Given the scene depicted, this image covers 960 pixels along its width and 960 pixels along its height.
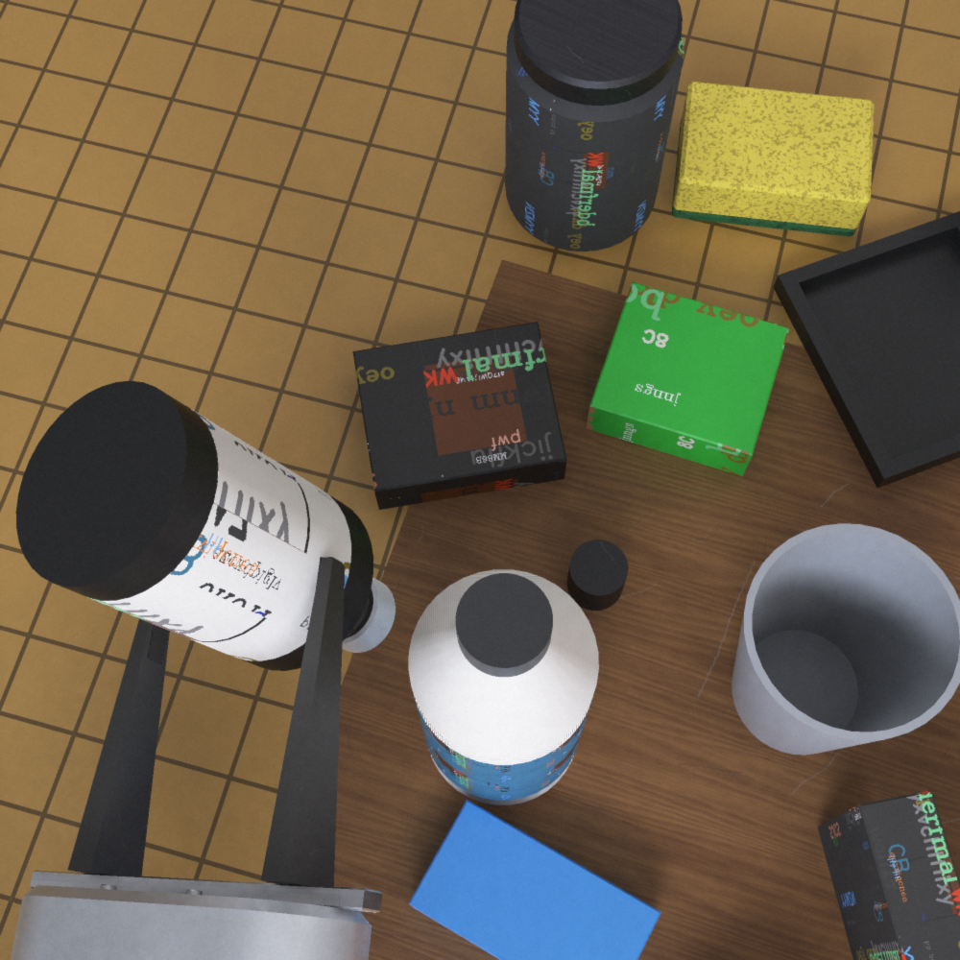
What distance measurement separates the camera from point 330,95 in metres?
0.703

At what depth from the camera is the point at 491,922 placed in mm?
534

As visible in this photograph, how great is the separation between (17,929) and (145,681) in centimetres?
8.9

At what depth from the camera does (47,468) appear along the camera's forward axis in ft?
1.409

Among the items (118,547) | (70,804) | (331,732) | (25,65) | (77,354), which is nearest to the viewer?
(118,547)

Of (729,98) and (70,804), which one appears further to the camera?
(729,98)

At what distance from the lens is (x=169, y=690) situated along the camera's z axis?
0.595 m

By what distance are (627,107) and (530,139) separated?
51mm

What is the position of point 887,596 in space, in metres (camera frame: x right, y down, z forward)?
(0.160, 0.046, 0.538)

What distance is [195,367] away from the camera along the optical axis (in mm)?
650

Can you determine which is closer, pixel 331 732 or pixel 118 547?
pixel 118 547

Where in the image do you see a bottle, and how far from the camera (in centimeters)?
(191, 529), 40.7 centimeters

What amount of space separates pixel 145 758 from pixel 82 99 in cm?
38.2

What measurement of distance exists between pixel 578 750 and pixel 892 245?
11.16 inches

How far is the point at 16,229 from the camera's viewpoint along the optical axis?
67.7cm

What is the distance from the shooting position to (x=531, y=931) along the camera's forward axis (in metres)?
0.533

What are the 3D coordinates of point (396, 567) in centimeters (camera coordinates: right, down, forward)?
(-3.7, 3.9, 61.3)

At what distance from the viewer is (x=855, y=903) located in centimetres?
53.3
